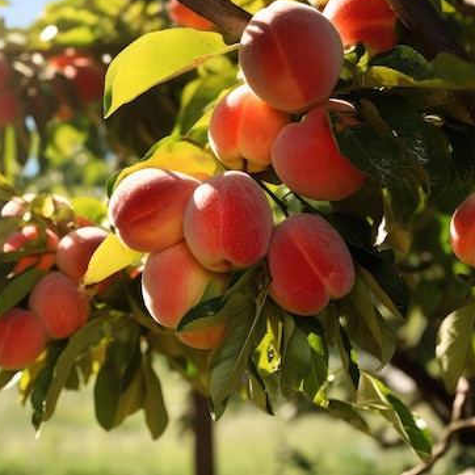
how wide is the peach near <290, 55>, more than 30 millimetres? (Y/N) Y
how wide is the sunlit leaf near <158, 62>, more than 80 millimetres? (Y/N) N
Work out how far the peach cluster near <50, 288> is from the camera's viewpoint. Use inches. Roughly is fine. 45 inches
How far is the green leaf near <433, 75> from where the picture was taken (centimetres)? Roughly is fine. 86 centimetres
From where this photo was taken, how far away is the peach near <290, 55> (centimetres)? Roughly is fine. 90 centimetres
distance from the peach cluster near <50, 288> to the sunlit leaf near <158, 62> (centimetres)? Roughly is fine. 27 centimetres
